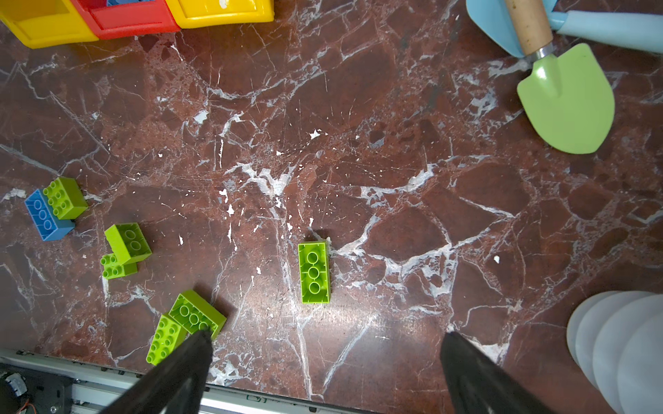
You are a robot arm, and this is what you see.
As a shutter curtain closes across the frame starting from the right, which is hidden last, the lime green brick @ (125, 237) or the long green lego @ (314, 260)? The lime green brick.
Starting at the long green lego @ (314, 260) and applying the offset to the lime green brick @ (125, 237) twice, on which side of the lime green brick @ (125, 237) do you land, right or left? Left.
